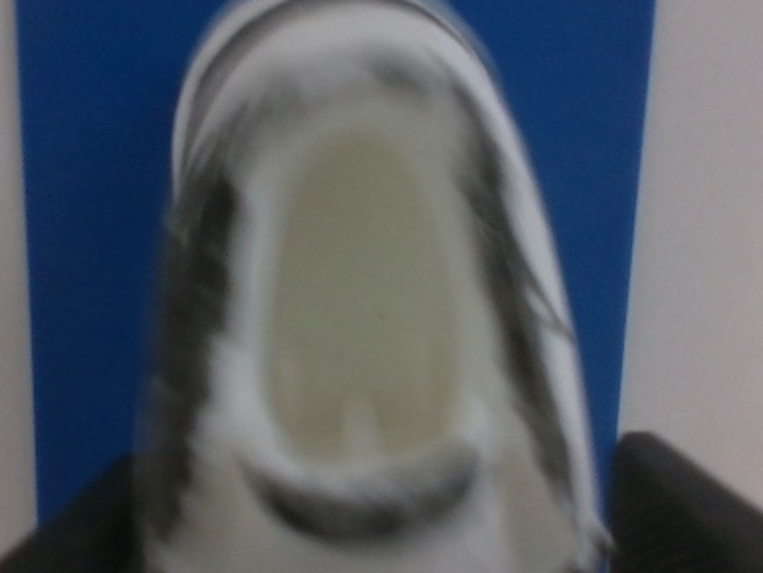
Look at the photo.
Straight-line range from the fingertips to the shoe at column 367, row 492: 26 millimeters.
